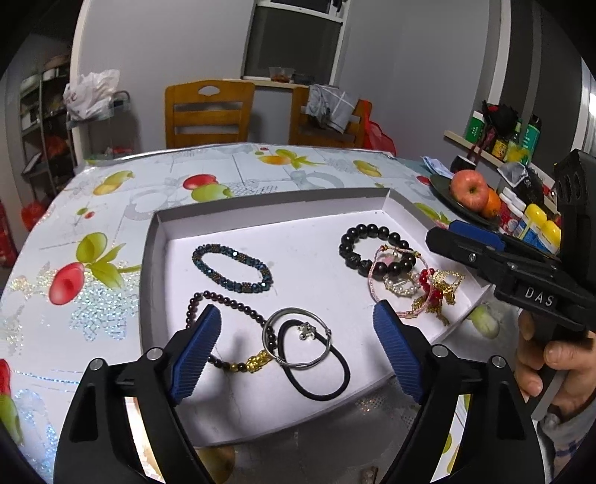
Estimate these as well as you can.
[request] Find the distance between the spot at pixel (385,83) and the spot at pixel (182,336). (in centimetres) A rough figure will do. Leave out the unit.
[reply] 156
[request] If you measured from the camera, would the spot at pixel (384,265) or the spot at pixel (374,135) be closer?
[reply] spot at pixel (384,265)
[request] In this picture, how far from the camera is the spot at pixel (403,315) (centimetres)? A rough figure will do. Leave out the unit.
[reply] 18
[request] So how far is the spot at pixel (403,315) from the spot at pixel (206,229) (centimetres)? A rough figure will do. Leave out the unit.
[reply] 20
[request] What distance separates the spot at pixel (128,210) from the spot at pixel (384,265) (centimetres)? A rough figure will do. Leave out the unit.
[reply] 30
